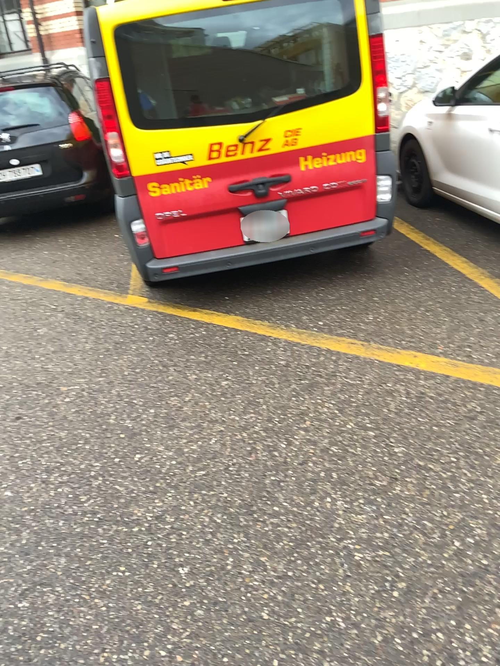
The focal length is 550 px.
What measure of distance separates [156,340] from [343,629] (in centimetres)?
213

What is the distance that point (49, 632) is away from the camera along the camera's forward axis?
1.71 meters

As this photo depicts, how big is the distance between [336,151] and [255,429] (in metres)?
1.94

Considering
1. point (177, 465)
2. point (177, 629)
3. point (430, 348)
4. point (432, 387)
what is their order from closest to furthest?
point (177, 629)
point (177, 465)
point (432, 387)
point (430, 348)

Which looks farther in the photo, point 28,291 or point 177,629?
point 28,291

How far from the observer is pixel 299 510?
202cm

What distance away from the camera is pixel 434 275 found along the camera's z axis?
3.69m

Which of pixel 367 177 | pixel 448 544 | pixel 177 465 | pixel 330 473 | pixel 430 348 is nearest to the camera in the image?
pixel 448 544

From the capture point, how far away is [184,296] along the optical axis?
155 inches

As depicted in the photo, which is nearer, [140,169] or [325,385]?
[325,385]

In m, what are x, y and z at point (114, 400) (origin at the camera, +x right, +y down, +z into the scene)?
(-0.69, 0.39, 2.85)

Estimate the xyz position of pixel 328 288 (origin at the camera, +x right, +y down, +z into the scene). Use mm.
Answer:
(540, -252, 3768)

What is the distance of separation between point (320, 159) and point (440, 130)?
4.36 feet

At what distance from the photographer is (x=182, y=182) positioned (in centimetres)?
342

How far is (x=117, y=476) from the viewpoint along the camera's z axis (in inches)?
91.5

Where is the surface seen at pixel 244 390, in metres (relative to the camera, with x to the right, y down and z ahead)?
(-0.02, 0.32, 2.78)

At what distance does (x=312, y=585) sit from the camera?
1.73 meters

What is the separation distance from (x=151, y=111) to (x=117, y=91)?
0.22 meters

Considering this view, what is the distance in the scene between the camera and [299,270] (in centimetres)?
412

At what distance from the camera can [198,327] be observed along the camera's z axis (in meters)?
3.49

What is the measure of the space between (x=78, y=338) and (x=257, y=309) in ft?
3.85

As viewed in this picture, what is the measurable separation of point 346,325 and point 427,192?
2.30m

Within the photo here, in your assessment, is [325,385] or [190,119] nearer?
[325,385]
